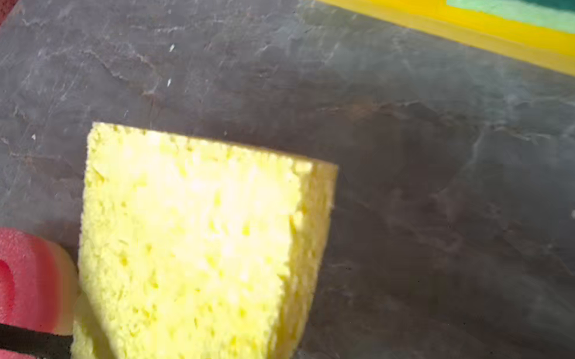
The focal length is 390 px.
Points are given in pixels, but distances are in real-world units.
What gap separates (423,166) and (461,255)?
0.04m

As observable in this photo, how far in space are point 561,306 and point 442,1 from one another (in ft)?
0.49

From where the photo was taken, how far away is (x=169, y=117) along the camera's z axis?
27.6cm

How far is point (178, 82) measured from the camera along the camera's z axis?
0.28 metres

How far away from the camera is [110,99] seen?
0.30 metres

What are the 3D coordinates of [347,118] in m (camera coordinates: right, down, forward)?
(0.033, -0.033, 0.236)

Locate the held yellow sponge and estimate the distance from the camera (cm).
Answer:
(196, 241), 9.0 cm

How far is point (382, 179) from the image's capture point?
0.22 metres

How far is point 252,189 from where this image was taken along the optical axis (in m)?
0.08

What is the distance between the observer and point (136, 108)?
288 mm

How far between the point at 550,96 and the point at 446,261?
90 mm

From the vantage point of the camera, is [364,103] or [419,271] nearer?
[419,271]

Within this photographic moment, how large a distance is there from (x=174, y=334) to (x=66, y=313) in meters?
0.19

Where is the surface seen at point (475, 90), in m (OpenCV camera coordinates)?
(0.095, -0.043, 0.220)

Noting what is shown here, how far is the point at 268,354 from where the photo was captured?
0.263 feet

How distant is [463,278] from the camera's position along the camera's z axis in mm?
193

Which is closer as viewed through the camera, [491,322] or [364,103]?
[491,322]

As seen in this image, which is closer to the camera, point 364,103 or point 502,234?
point 502,234
